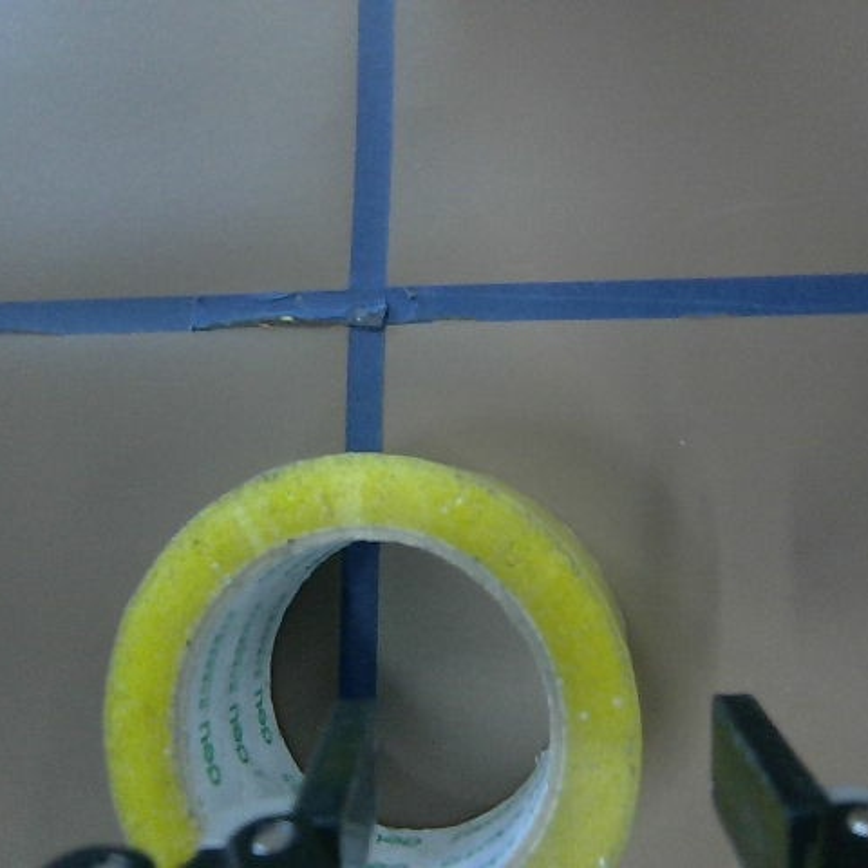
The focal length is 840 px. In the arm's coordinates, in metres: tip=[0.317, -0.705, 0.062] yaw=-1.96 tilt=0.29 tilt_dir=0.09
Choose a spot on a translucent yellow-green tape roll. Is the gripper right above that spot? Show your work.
Translucent yellow-green tape roll: pixel (196, 751)
Where the gripper would land: (542, 736)
Gap right in the image ≈ -0.073 m
Gap up in the image ≈ -0.004 m
Image right, in the arm's axes = (cos(yaw), sin(yaw)) = (cos(-1.96), sin(-1.96)) = (-0.379, -0.925)
Image up, in the arm's axes = (-sin(yaw), cos(yaw)) = (0.925, -0.379)
Move = gap right × image right + gap up × image up = -0.073 × (-0.379, -0.925) + (-0.004) × (0.925, -0.379) = (0.024, 0.069) m
Goal = tip + move = (0.317, -0.705) + (0.024, 0.069) = (0.341, -0.636) m
Distance to move = √(0.024² + 0.069²) = 0.073 m
Lined up (within 0.02 m)? 0.073 ≥ 0.02, so no
